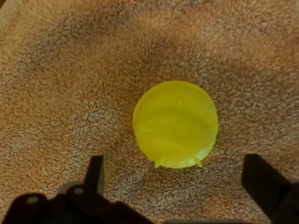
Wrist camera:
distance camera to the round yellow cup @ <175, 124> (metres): 0.17
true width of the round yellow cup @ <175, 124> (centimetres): 6
